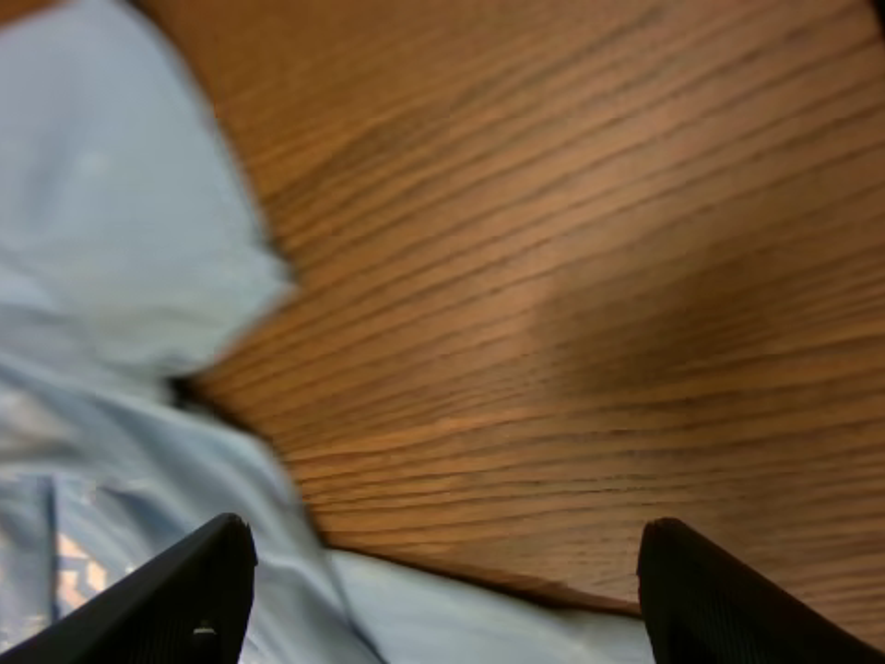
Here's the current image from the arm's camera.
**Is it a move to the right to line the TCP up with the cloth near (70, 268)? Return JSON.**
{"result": false}

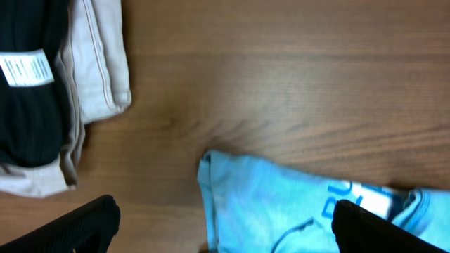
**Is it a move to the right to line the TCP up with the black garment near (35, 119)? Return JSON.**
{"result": false}

